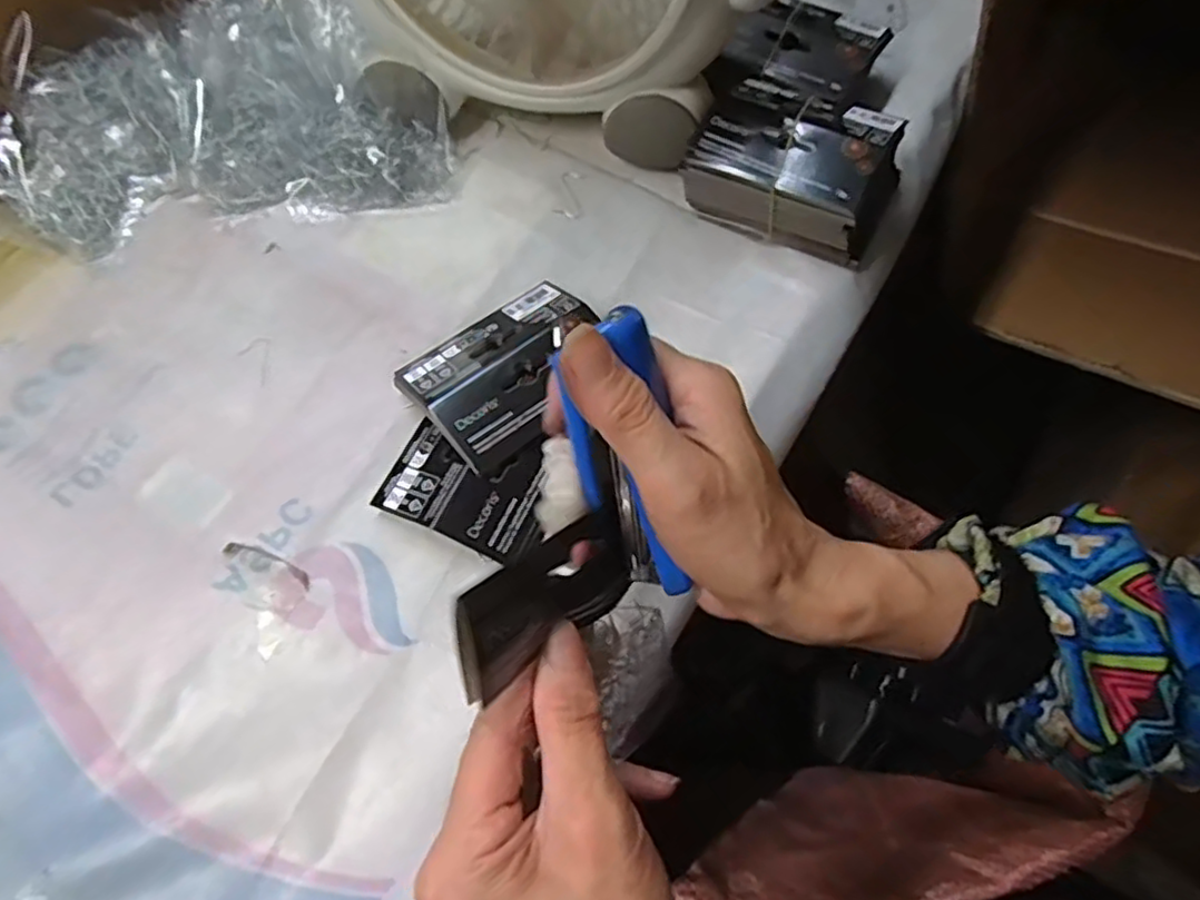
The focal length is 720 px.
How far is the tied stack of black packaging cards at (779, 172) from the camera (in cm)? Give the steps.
Edges: (700, 130), (891, 198)
Real size ≈ 11.7 cm
Apparent size = √((891 − 700)² + (198 − 130)²) = 203 px
Depth = focal length × real size ÷ apparent size = 720 × 11.7 ÷ 203 = 41.5 cm
